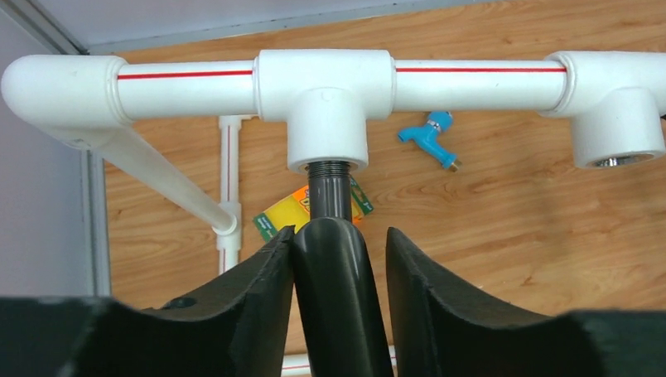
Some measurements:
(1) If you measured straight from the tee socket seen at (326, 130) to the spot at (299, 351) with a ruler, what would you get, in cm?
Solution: About 9.7 centimetres, straight-line.
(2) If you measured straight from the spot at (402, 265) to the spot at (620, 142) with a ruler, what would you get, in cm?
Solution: About 13.7 centimetres, straight-line.
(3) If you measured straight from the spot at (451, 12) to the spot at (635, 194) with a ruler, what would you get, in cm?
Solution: About 44.8 centimetres, straight-line.
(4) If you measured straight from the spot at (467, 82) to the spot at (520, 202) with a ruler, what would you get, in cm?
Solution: About 46.7 centimetres, straight-line.
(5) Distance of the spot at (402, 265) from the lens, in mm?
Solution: 104 millimetres.
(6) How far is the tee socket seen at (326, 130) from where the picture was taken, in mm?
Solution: It's 155 millimetres away.
